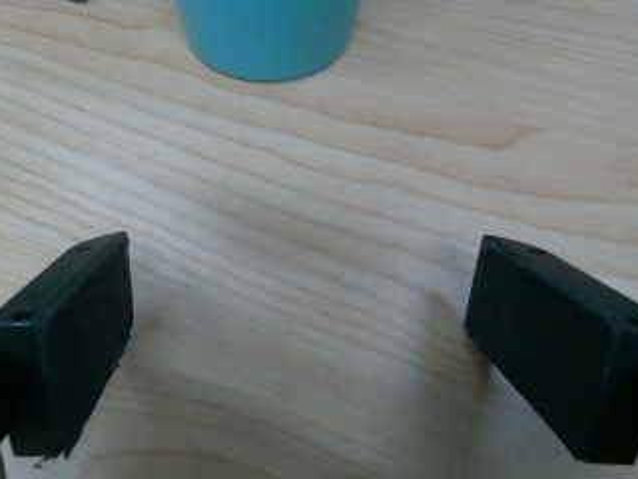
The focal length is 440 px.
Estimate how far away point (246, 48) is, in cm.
13.1
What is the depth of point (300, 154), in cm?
12.8
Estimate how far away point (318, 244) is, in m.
0.11
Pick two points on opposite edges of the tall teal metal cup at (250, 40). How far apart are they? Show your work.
Physical size ~ 5.2 cm
Endpoints: (188, 40), (347, 40)
Size in pixels = 347 - 188 = 159 px
